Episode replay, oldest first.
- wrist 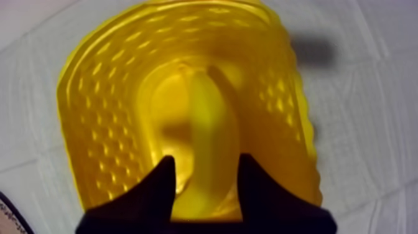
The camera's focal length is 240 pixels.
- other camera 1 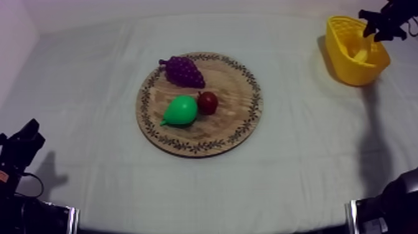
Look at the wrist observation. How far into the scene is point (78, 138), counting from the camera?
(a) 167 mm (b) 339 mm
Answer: (a)
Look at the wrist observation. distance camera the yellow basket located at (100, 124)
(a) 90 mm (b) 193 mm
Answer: (b)
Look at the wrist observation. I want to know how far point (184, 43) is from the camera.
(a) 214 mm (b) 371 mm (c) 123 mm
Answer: (a)
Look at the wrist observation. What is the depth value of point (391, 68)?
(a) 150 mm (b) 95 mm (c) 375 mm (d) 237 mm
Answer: (d)
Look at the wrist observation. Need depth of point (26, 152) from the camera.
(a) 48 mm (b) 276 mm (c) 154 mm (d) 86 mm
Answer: (b)
